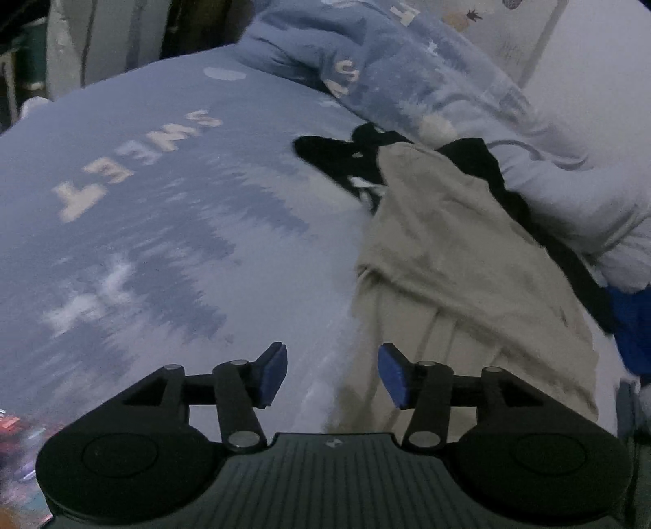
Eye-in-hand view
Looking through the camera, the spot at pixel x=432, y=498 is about 41 millimeters away.
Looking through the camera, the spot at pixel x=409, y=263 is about 318 millimeters away.
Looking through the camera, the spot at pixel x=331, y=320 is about 253 millimeters away.
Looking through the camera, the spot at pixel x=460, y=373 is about 263 millimeters away.
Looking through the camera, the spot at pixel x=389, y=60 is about 479 millimeters away.
